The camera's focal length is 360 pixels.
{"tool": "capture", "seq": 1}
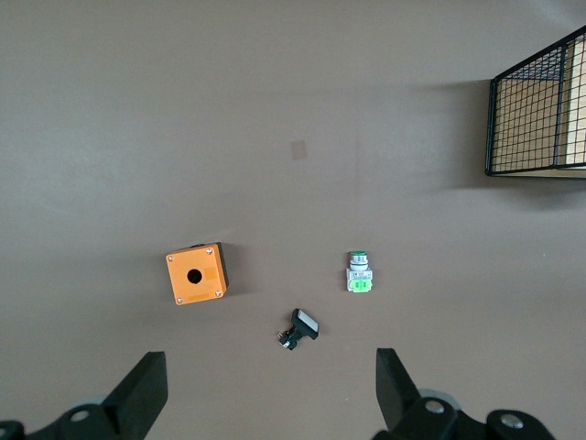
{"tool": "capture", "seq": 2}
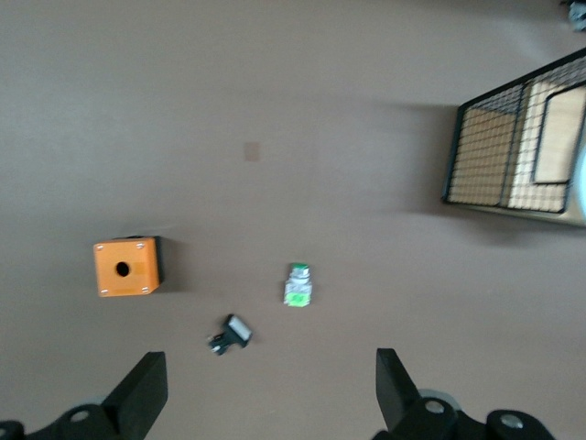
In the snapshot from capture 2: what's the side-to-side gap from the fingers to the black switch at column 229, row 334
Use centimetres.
left: 9.1
